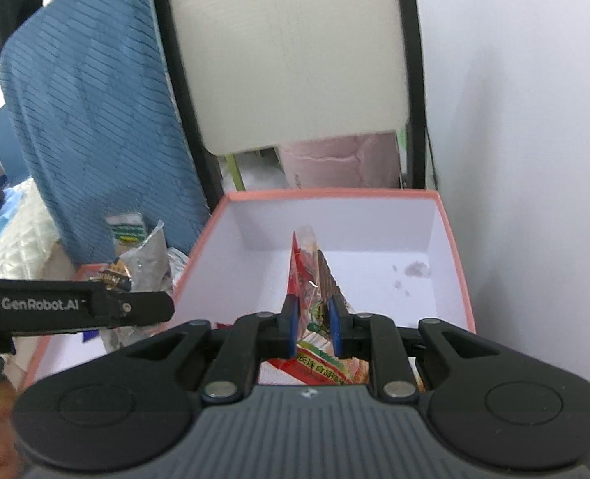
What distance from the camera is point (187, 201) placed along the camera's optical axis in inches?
16.12

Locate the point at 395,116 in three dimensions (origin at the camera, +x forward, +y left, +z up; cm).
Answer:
(37.3, -13.3, 16.4)

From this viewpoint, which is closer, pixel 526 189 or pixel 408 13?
pixel 408 13

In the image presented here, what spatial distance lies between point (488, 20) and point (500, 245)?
408mm

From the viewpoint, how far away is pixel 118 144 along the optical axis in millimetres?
368

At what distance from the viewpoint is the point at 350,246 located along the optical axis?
0.452 m

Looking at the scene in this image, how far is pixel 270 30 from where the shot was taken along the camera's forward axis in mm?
311

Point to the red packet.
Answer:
(312,287)

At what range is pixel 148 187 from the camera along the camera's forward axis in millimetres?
407

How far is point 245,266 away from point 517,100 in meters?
0.497

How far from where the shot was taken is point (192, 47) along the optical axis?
322 mm

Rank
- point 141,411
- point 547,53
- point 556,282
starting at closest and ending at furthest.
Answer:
1. point 141,411
2. point 547,53
3. point 556,282

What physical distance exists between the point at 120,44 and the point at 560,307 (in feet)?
2.232

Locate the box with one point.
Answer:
[450, 238]

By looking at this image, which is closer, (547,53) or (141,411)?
(141,411)

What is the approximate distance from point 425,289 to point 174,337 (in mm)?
371

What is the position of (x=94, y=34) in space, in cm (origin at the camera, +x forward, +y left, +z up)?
(26.5, 26.5, 25.9)

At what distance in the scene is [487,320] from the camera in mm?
551

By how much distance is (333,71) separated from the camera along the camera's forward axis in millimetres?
341
